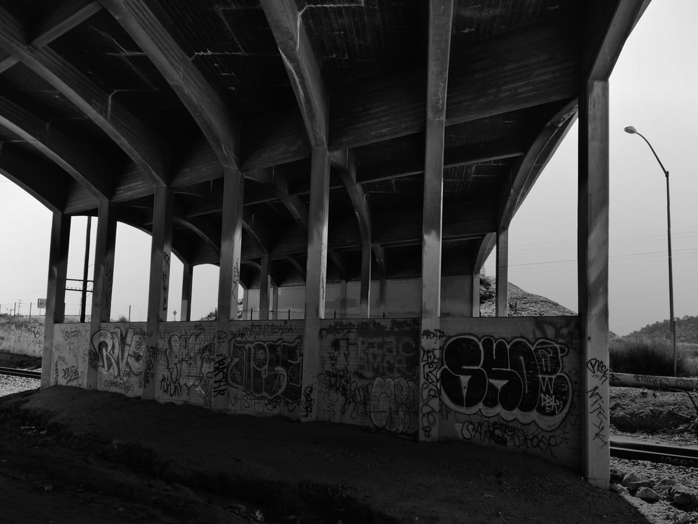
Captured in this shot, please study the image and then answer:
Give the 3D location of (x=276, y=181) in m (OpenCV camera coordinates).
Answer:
(-2.62, -2.88, 17.59)

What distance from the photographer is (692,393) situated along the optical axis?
1525cm

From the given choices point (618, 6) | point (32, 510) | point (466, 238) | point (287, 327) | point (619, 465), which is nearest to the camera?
point (32, 510)

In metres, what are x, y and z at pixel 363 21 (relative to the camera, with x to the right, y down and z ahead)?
(0.31, -5.43, 11.09)

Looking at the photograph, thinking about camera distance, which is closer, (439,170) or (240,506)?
(240,506)

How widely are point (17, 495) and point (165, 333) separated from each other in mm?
9767

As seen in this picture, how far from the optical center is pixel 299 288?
35.4m

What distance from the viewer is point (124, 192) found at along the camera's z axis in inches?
734

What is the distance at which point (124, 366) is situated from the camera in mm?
16994

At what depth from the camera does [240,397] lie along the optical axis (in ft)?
45.9

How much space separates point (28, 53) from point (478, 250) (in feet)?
78.5

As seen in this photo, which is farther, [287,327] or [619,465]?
[287,327]

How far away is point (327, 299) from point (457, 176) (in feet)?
56.3

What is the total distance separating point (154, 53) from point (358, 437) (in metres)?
10.0

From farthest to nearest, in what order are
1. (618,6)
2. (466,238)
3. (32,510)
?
(466,238) → (618,6) → (32,510)

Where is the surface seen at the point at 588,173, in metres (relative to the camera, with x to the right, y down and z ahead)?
(4.70, -1.73, 9.77)

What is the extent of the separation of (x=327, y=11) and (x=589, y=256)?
761cm

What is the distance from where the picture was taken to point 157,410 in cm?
1440

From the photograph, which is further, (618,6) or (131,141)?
(131,141)

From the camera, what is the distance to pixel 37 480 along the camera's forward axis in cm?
830

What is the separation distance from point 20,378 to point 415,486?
79.0 feet

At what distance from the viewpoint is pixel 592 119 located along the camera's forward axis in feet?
32.3

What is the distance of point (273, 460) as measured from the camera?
1011cm
